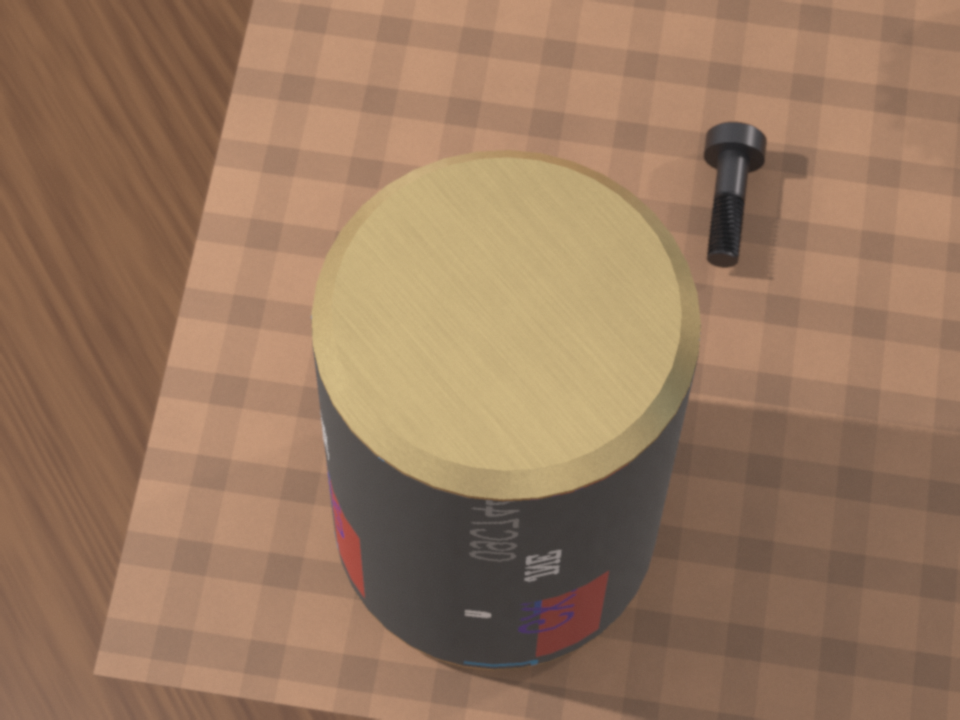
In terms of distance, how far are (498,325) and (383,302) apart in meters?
0.022

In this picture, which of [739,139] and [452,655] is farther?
[739,139]

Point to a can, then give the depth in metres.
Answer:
[501,402], 0.430 metres

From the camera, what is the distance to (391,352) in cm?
43.4

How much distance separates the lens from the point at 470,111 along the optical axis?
0.585 metres

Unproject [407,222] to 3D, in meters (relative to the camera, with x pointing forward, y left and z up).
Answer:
(0.446, 0.014, 0.026)

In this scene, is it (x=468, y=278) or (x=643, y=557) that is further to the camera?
(x=643, y=557)

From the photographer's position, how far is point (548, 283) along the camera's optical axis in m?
0.441

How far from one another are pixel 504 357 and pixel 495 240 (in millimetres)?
25

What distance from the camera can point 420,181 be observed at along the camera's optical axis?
450 mm

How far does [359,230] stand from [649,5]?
0.181 metres

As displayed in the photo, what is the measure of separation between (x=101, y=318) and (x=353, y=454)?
0.866 metres

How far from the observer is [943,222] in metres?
0.573

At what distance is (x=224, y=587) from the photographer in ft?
1.739

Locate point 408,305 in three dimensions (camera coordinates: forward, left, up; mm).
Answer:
(438, 13, 10)

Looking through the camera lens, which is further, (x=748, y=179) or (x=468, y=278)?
(x=748, y=179)

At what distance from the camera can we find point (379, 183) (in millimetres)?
576

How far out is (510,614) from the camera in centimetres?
48.4
